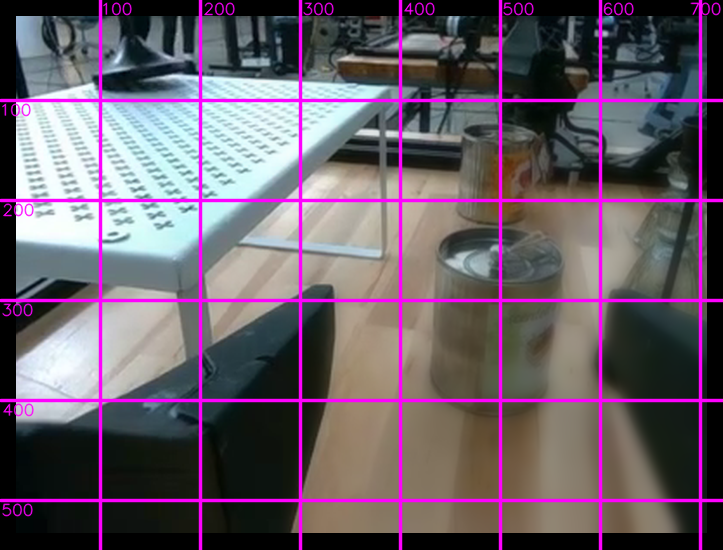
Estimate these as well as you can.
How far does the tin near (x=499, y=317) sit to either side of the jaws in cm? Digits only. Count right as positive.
+2.9

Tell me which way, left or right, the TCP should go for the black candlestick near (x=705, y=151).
right

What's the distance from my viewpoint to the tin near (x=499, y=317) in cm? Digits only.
30.5

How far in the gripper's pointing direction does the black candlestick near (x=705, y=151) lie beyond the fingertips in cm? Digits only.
21.0

